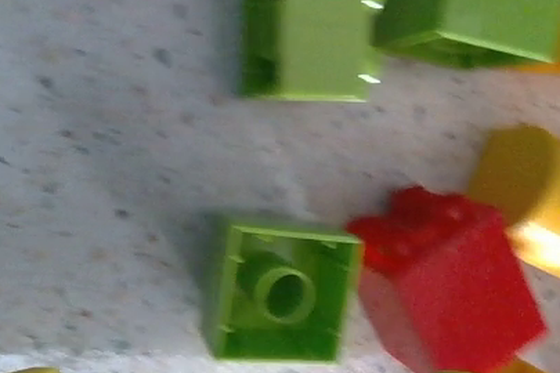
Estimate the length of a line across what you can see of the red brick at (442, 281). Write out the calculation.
Actual size: about 4.1 cm
Edge pixels: (367, 314), (513, 252)
Size in the image = sqrt((513 - 367)^2 + (314 - 252)^2) = 159 px
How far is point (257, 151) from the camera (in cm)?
14.1
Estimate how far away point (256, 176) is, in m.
0.141
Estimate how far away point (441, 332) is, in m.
0.126
